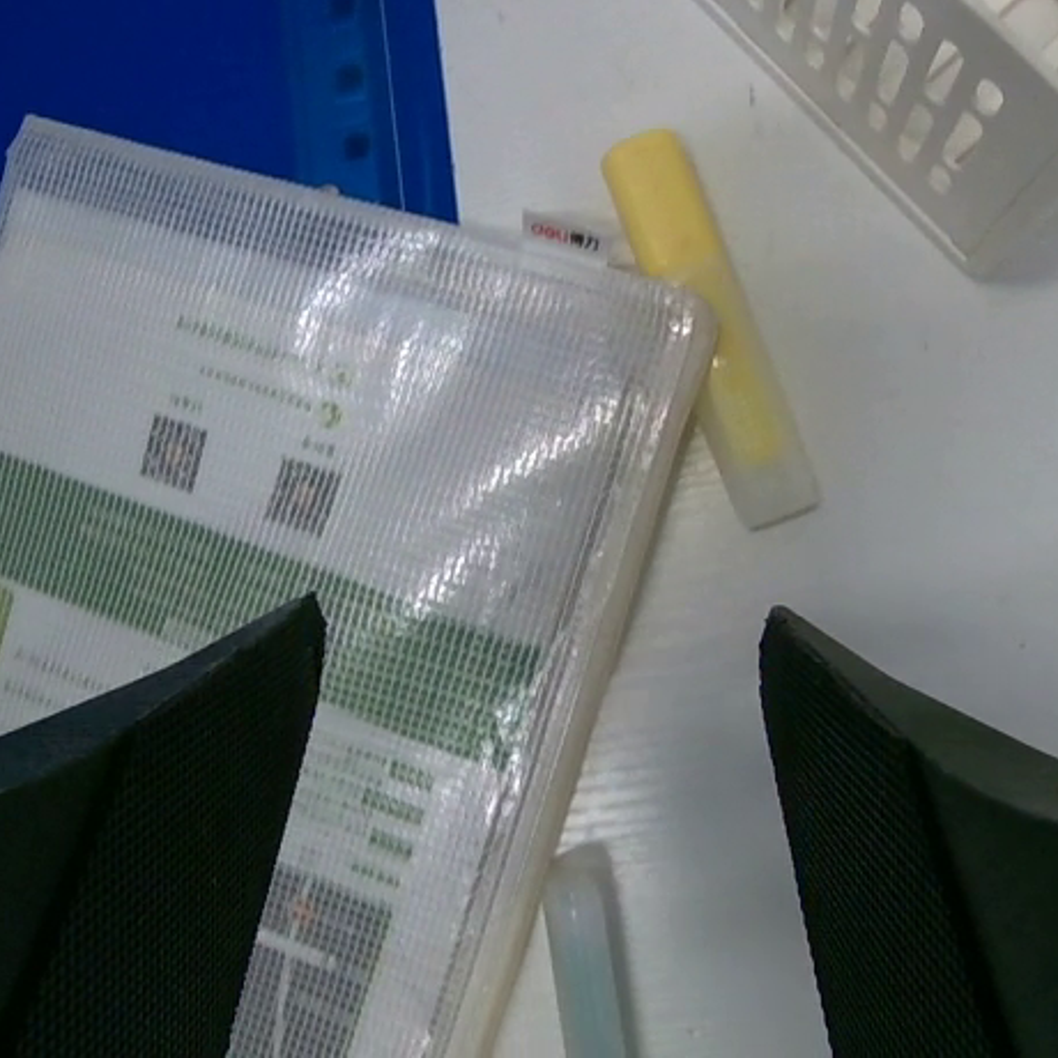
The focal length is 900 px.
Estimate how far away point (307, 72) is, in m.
0.28
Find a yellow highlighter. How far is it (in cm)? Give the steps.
Location: (746, 419)
Opposite edges: (634, 136), (785, 519)
Size in the image = √((785 − 634)² + (519 − 136)²) = 412 px
Physical size ≈ 11.8 cm
Distance from the camera = focal length × physical size / size in the image = 900 × 11.8 / 412 = 25.8 cm
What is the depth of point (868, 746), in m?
0.10
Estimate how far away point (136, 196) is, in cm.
28.1
